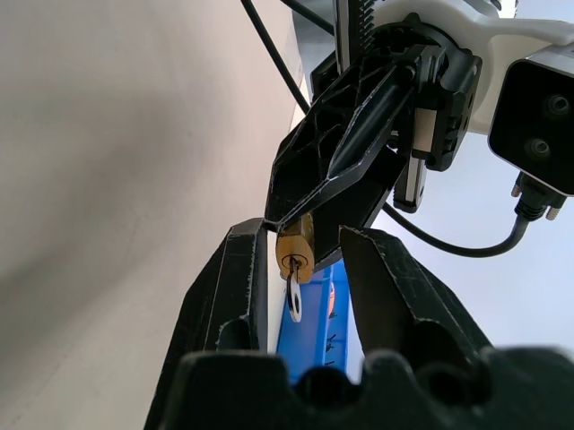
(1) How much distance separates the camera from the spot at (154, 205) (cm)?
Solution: about 21.7 cm
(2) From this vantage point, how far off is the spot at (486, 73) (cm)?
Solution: about 13.5 cm
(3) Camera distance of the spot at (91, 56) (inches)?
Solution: about 6.7 in
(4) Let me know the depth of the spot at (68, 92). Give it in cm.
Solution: about 15.7 cm
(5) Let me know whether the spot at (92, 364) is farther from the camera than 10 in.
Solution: no
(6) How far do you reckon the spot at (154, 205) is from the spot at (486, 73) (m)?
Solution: about 0.184 m
